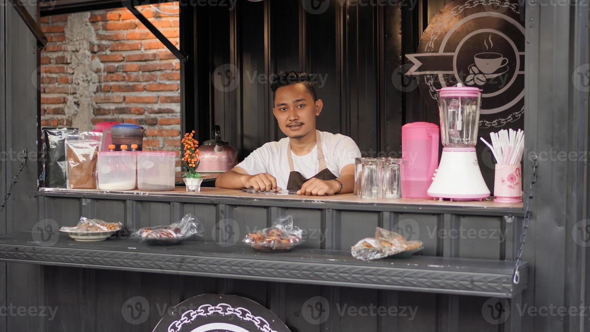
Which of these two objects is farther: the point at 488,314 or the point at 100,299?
the point at 100,299

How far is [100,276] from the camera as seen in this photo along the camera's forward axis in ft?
9.06

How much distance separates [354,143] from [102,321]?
1.70m

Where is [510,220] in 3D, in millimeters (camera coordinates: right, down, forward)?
(766, 192, 2076)

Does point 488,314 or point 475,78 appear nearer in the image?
point 488,314

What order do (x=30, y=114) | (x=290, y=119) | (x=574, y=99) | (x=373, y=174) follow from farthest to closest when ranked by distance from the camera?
(x=290, y=119), (x=30, y=114), (x=373, y=174), (x=574, y=99)

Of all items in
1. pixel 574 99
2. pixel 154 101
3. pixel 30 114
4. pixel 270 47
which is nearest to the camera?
pixel 574 99

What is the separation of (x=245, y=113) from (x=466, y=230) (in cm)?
257

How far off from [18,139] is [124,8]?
2.60 m

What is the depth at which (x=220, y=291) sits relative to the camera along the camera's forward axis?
2514 millimetres

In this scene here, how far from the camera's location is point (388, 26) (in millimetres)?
3893

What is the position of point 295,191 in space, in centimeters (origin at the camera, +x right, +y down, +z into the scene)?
(0, 12, 280)

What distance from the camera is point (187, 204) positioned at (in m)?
2.59

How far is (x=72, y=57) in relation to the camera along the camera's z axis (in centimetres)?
545

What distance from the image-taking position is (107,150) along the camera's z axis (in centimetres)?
281

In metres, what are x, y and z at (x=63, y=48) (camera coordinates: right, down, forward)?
(-2.16, -1.09, 5.47)

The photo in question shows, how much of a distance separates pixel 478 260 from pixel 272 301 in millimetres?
854

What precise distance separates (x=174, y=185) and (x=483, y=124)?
2071mm

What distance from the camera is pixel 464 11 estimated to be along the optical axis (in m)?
3.76

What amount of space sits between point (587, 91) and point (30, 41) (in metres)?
2.49

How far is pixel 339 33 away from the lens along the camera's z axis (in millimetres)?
4066

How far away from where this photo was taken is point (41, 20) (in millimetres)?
5422

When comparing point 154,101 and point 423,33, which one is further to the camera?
point 154,101
